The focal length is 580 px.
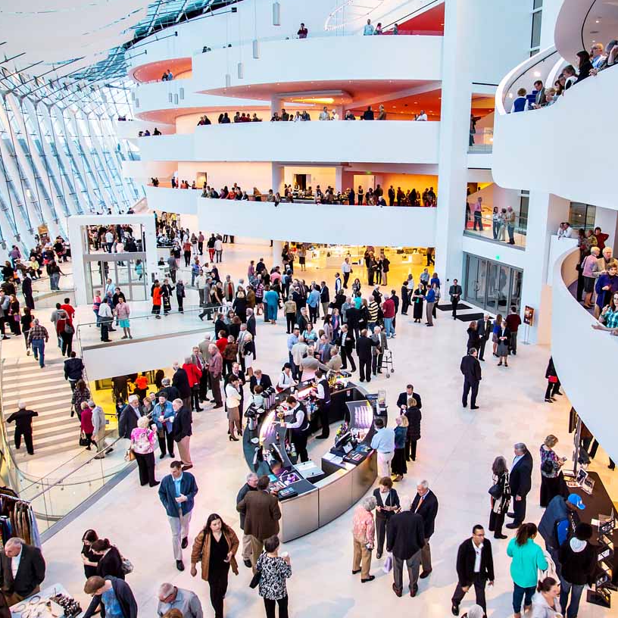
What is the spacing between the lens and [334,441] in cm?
1089

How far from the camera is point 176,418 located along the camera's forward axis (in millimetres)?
9256

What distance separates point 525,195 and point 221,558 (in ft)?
53.5

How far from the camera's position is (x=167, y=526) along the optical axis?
8233mm

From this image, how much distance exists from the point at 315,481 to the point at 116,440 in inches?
145

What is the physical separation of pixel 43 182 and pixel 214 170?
12.0 meters

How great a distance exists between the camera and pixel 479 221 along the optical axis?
20.4 m

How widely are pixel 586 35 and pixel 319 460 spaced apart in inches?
382

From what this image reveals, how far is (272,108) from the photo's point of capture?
26565 mm

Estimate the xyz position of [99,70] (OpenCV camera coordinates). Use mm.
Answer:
(-18454, -20987, 49775)

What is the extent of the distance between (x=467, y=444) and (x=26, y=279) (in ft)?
45.5

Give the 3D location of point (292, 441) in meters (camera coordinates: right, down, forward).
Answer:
(-0.29, 2.30, 10.20)

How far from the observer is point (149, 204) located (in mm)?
37003

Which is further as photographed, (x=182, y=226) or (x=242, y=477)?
(x=182, y=226)

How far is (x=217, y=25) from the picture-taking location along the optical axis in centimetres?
3288

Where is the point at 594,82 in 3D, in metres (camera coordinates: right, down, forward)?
(3.56, -2.82, 7.11)

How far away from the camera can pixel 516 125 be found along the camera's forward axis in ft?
38.5

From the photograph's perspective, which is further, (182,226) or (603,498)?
(182,226)

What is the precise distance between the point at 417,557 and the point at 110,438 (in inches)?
246

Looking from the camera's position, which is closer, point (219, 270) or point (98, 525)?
point (98, 525)

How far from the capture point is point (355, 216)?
73.9 feet

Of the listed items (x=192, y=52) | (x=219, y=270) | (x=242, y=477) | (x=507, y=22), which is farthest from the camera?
(x=192, y=52)

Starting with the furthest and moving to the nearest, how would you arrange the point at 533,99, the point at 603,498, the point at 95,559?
1. the point at 533,99
2. the point at 603,498
3. the point at 95,559
